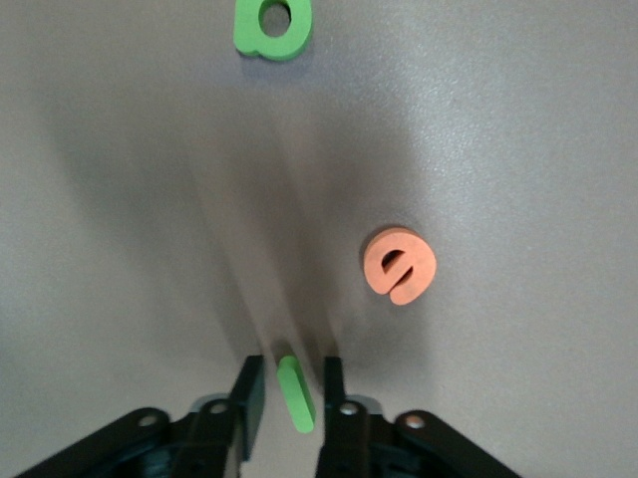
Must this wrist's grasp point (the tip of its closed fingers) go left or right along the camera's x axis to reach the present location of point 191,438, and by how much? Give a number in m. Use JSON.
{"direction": "left", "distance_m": 0.023}

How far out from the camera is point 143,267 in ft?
0.50

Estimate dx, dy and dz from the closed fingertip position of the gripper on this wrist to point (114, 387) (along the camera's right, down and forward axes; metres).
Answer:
(-0.079, 0.004, 0.003)

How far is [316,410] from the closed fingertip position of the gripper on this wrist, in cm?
1.6

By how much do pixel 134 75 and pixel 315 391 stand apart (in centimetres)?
14.0

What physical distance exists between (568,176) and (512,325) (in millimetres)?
59

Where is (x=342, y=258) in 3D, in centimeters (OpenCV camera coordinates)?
(0.8, 0.7, 14.7)

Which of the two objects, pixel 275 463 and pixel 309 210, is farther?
pixel 275 463

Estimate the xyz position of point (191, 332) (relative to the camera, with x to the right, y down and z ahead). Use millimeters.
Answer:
(-53, 38, 158)

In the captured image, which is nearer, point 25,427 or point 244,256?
point 244,256

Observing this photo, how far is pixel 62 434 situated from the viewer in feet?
0.57

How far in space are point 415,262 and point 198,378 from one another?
0.10 m

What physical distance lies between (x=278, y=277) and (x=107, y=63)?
0.10 metres

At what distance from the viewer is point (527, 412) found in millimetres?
160

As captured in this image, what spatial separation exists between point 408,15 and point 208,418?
0.14m

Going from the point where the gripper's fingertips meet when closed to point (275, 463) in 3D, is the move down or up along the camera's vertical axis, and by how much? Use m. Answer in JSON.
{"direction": "down", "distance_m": 0.041}

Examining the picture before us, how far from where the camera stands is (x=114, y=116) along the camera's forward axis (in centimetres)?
13.8

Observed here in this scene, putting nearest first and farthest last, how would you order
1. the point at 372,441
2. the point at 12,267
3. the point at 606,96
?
the point at 372,441, the point at 606,96, the point at 12,267

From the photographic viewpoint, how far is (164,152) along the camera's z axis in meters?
0.14

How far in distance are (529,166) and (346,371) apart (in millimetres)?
105

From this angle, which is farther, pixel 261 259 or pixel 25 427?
pixel 25 427

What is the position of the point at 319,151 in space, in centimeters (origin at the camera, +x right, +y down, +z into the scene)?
(-0.1, -3.2, 13.8)

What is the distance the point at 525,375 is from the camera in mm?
156

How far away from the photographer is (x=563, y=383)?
15.6 cm

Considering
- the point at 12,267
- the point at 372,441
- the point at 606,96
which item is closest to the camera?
the point at 372,441

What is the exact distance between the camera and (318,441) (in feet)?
0.55

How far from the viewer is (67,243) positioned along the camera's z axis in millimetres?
151
